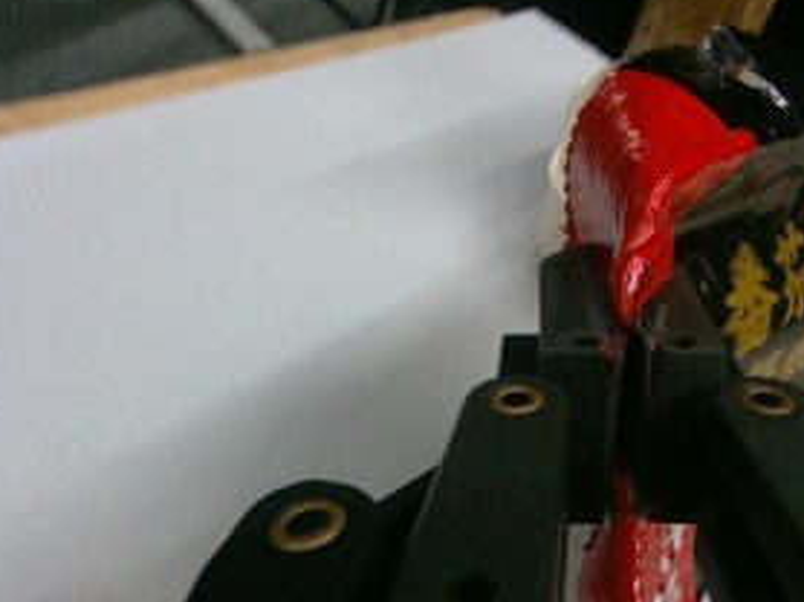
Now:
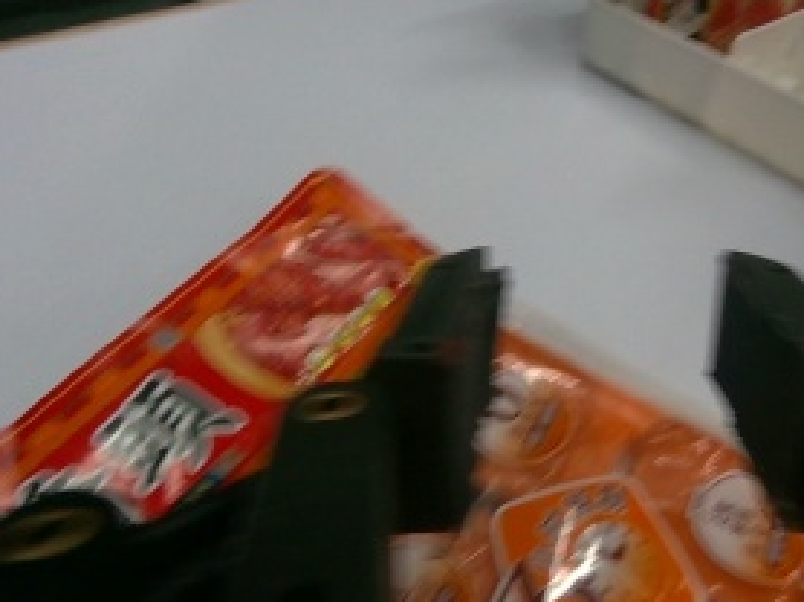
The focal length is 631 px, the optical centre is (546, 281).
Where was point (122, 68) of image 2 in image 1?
out of view
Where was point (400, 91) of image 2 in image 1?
[251, 316]
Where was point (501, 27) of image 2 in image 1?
[437, 181]
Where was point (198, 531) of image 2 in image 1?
on the gripper
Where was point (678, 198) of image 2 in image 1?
hidden
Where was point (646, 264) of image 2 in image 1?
out of view
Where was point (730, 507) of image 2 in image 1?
out of view
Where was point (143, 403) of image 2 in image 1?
out of view
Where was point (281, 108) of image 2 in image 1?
[40, 362]
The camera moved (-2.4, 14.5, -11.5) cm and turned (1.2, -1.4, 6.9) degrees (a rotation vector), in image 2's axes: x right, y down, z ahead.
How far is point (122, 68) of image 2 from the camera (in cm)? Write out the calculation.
In image 1: out of view, so can't triangulate
Estimated depth ≈ 33.1 cm
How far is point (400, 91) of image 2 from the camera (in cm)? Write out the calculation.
In image 1: (251, 316)
Lens distortion: small
Corrected for the turn = (251, 316) rotated by (-1.2, 1.4, -6.9) degrees = (276, 363)
Parallax in y = 363 − 91 = 272 px
Pixels from centre = 363 − 281 = 82 px
Depth = (focal length × move down − pixels from centre × move ahead) / parallax = (631 × 14.5 − 82 × (-11.5)) / 272 = (9149.5 − (-943)) / 272 = 10092.5 / 272 = 37.1 cm
